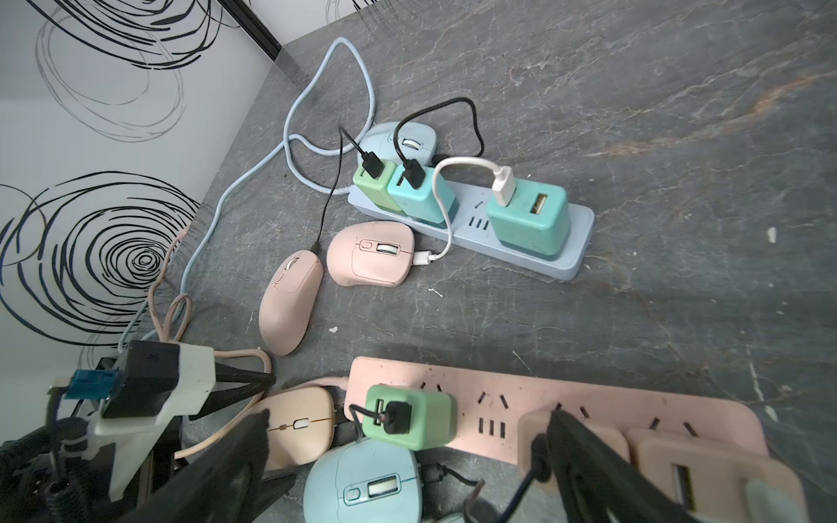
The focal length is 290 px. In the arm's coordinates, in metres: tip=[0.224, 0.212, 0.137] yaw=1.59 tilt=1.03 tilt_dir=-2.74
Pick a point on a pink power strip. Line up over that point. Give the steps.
Pink power strip: at (498, 394)
Going straight down, the gripper lands at: (500, 422)
Gap right in the picture ~ -0.001 m
Gap up in the picture ~ 0.015 m
Picture right, in the arm's axes = (cos(yaw), sin(yaw)) = (cos(1.59), sin(1.59)) = (-0.019, 1.000)
Picture up, in the arm's axes = (-sin(yaw), cos(yaw)) = (-1.000, -0.019)
Move = gap right * picture right + gap up * picture up = -0.001 * (-0.019, 1.000) + 0.015 * (-1.000, -0.019) = (-0.015, -0.001) m
New position = tip + move = (0.224, 0.212) + (-0.015, -0.001) = (0.209, 0.211) m
Distance to move = sqrt((-0.015)**2 + (-0.001)**2) = 0.015 m
Lined up already (within 0.02 m)? 0.015 < 0.02, so yes
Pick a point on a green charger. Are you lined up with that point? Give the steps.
Green charger: at (409, 418)
Going straight down, the gripper lands at: (500, 422)
Gap right in the picture ~ -0.033 m
Gap up in the picture ~ 0.002 m
Picture right, in the arm's axes = (cos(yaw), sin(yaw)) = (cos(1.59), sin(1.59)) = (-0.019, 1.000)
Picture up, in the arm's axes = (-sin(yaw), cos(yaw)) = (-1.000, -0.019)
Move = gap right * picture right + gap up * picture up = -0.033 * (-0.019, 1.000) + 0.002 * (-1.000, -0.019) = (-0.001, -0.033) m
New position = tip + move = (0.224, 0.212) + (-0.001, -0.033) = (0.223, 0.179) m
Distance to move = sqrt((-0.001)**2 + (-0.033)**2) = 0.033 m
Lined up (within 0.02 m)? 0.033 >= 0.02, so no
